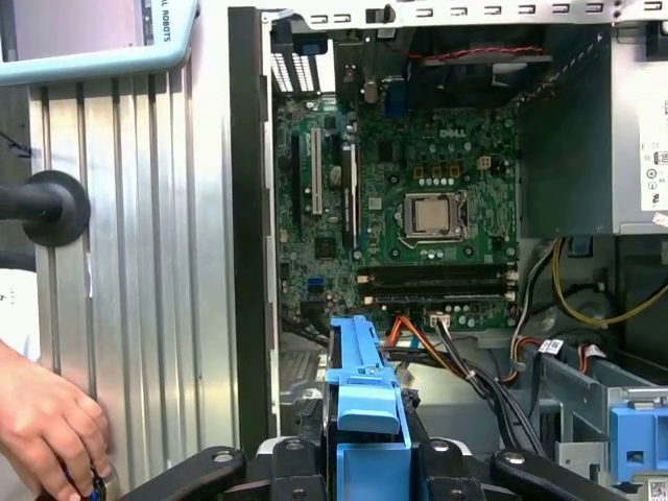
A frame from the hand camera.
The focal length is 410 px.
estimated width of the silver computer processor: 6.3 centimetres
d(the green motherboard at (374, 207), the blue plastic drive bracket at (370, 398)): 30.7 centimetres
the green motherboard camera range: 42.1 centimetres
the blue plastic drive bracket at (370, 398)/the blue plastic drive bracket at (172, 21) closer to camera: the blue plastic drive bracket at (370, 398)
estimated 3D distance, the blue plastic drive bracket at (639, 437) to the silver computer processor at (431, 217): 23.9 centimetres
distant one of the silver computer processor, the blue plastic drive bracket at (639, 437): the silver computer processor
